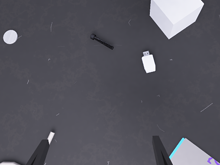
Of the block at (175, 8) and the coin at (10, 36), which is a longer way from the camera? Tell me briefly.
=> The coin is further away.
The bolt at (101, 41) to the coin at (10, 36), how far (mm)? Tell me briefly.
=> Roughly 135mm in a straight line.
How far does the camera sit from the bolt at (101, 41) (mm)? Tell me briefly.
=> Roughly 308mm.
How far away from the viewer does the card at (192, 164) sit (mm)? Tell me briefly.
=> Maybe 267mm.
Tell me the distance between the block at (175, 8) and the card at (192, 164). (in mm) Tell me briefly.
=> I get 188mm.
